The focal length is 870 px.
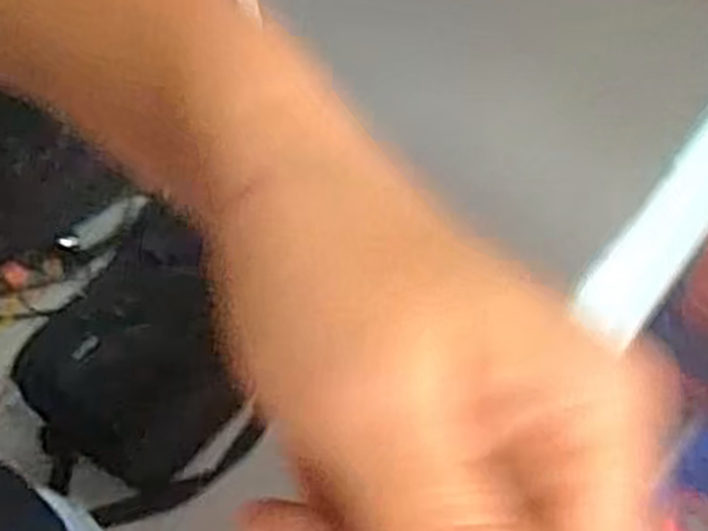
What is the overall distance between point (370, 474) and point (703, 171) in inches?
14.83

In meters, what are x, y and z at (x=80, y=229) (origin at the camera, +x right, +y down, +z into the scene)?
(-0.394, -0.057, 1.370)

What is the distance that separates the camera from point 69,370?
4.516ft

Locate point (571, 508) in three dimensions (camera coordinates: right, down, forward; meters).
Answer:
(0.029, 0.032, 0.116)

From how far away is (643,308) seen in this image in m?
0.44

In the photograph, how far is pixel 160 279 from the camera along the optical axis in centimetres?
138.9

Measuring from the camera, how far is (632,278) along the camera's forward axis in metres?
0.44

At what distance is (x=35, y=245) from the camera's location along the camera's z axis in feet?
4.48

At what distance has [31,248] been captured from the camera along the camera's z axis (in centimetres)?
136.5

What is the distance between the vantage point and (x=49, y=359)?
1.37m

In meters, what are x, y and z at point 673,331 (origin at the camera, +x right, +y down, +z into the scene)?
(0.199, 0.041, 0.525)

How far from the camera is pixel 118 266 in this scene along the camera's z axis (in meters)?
1.38

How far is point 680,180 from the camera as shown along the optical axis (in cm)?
44.2
